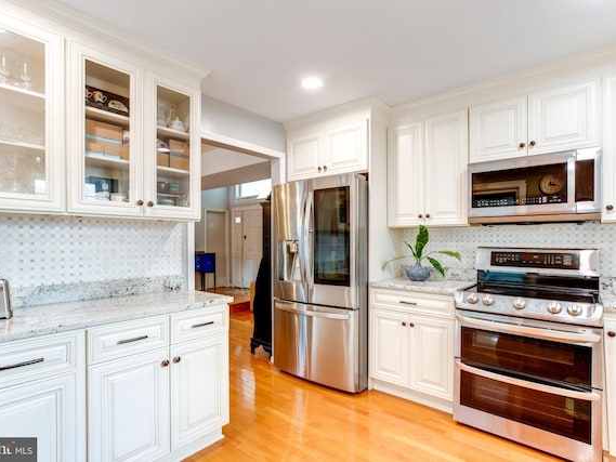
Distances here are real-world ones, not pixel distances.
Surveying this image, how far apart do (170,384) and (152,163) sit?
1317mm

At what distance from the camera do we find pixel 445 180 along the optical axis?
2.80 metres

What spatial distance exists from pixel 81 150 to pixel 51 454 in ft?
4.81

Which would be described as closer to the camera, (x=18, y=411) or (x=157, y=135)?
(x=18, y=411)

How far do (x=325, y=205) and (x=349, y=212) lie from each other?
0.24 metres

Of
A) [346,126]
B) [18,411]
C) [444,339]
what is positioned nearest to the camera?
[18,411]

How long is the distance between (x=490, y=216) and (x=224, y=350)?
83.7 inches

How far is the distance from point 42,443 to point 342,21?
8.20ft

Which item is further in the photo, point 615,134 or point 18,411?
point 615,134

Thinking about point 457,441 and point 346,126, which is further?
point 346,126

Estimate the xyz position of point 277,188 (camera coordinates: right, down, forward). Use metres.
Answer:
(-0.29, -0.40, 3.20)

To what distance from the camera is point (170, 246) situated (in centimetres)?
254

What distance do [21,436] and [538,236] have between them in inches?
130

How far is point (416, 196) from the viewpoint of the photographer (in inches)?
116

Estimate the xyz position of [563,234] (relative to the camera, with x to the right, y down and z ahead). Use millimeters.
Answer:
(1902, 24, 2499)

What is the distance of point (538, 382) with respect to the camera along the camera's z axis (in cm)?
202

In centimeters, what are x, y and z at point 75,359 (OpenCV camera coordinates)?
(-107, 59, 154)

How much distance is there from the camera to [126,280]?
89.3 inches

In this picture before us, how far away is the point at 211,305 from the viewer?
2.06 meters

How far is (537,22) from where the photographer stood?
6.14 feet

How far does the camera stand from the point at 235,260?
8339mm

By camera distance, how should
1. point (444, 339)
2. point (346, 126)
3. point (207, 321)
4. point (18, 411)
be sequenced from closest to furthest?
point (18, 411) → point (207, 321) → point (444, 339) → point (346, 126)

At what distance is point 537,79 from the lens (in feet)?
7.86
